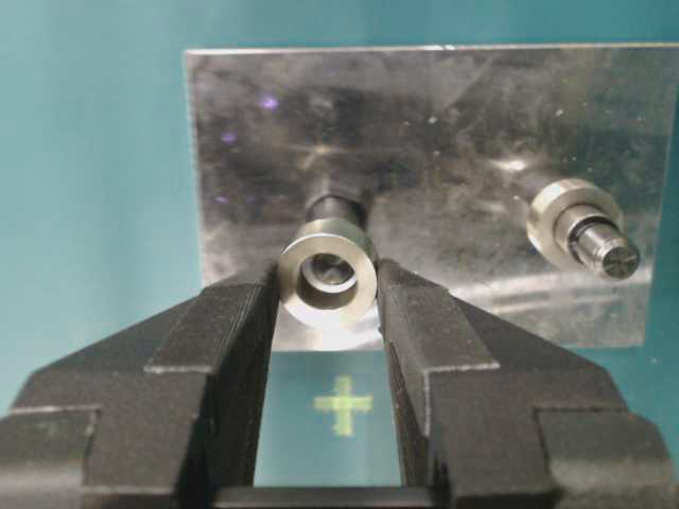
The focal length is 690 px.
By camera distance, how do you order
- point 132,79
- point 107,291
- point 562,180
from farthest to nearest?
point 107,291, point 132,79, point 562,180

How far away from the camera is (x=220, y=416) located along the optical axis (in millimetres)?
107

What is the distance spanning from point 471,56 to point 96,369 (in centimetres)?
15.4

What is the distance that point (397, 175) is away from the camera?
8.45 inches

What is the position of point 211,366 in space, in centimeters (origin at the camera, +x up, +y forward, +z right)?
(-1.4, 9.7, -1.8)

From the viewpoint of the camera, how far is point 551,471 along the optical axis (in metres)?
0.077

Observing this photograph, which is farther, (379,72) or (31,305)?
(31,305)

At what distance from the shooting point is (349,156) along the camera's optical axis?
0.213 meters

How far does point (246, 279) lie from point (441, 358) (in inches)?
1.99

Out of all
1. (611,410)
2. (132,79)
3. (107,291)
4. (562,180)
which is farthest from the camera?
(107,291)

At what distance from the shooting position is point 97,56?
0.225m

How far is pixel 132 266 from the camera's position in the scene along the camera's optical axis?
9.84 inches

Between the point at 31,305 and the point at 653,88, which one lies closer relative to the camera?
the point at 653,88

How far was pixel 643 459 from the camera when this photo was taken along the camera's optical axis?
0.077 meters

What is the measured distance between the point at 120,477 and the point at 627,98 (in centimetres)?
18.7

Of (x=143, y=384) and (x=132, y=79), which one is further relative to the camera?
(x=132, y=79)

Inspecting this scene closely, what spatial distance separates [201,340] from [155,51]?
0.503 ft

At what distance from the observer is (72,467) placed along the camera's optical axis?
0.255 feet

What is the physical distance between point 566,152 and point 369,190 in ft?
0.203

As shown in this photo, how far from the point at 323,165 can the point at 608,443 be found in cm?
15.0

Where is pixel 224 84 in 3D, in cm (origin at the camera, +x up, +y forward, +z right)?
(5.4, 20.5, -3.3)

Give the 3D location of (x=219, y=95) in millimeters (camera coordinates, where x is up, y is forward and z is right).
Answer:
(51, 206, -35)

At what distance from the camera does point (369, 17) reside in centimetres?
22.2
